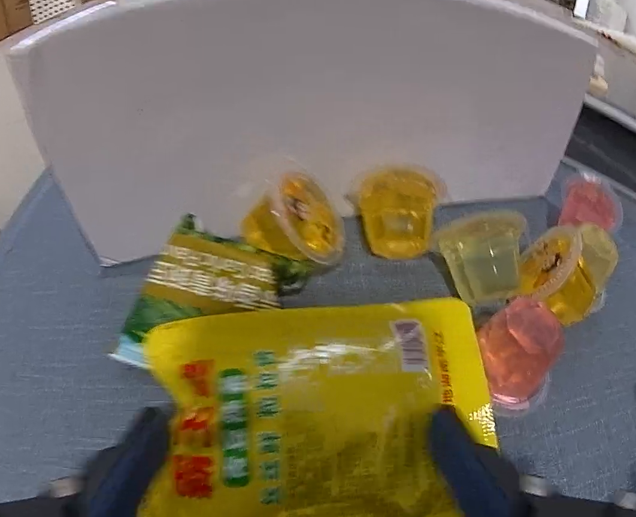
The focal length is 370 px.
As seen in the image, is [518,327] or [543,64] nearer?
[518,327]

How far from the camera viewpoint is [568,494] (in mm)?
95

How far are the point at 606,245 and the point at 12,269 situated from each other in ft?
1.11

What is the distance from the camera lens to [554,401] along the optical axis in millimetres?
123

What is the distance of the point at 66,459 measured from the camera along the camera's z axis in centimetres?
10.0

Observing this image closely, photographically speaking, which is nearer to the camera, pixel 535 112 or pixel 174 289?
pixel 174 289

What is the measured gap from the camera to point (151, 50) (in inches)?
4.14

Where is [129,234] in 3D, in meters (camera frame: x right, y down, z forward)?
(-0.089, -0.014, 0.160)

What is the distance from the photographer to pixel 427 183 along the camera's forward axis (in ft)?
0.54

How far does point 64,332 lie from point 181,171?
0.304 feet

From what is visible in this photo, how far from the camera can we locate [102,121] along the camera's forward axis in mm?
118

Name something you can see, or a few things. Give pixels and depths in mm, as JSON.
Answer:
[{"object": "yellow snack packet", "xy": [320, 434], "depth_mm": 103}, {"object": "white box", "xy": [296, 105], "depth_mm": 140}, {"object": "blue tablecloth", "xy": [26, 404], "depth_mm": 113}]

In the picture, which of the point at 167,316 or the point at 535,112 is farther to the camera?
the point at 535,112

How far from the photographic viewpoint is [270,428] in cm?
10.2

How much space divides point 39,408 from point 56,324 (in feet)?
0.14

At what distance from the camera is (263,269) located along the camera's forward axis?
13.3 cm

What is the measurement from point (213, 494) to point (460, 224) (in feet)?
0.45

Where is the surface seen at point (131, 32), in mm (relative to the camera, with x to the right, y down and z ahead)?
(-62, -81, 98)
